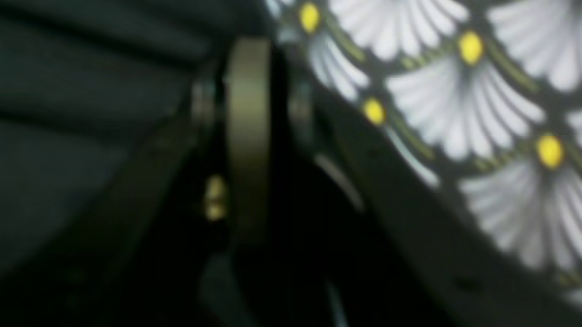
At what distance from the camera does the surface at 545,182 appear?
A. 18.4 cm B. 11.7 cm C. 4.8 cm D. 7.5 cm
B.
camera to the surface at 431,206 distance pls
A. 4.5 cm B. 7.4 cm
B.
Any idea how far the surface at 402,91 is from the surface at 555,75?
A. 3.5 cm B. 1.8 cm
A.
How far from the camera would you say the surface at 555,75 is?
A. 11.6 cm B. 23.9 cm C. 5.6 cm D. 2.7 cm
A.
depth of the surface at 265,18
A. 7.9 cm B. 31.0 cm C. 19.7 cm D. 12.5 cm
D.
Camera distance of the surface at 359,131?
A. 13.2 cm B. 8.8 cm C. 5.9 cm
B.
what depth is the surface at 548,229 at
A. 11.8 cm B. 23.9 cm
A.
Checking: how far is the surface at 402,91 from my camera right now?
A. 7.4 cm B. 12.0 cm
B.
